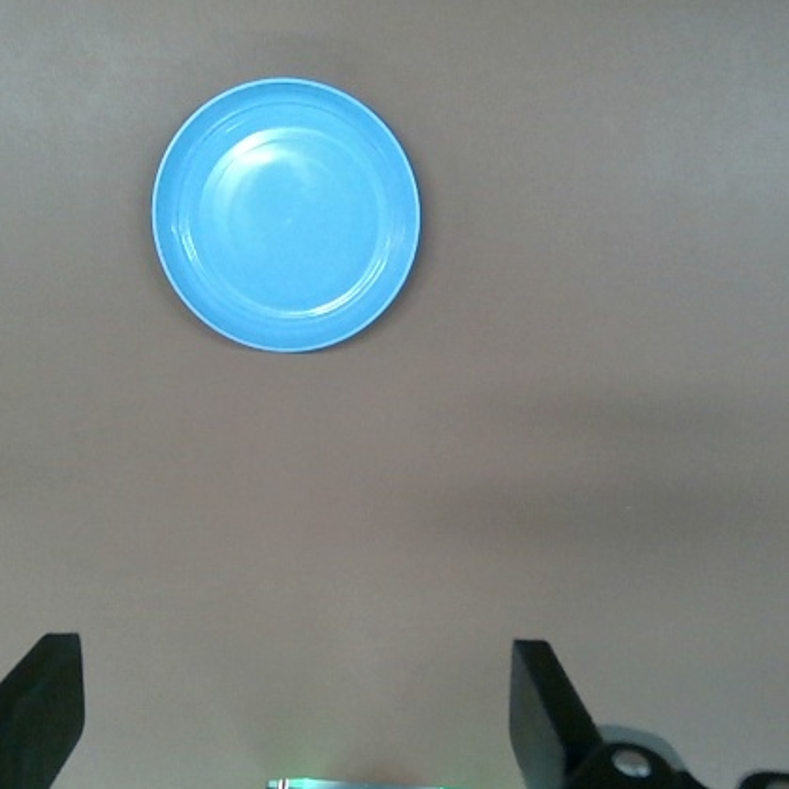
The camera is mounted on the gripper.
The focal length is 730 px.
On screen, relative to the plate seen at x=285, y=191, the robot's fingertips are lower.
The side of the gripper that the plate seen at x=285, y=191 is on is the left.
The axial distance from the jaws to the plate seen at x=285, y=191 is 40.9 centimetres.
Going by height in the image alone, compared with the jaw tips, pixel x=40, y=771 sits lower.
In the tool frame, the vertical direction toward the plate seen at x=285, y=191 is up.
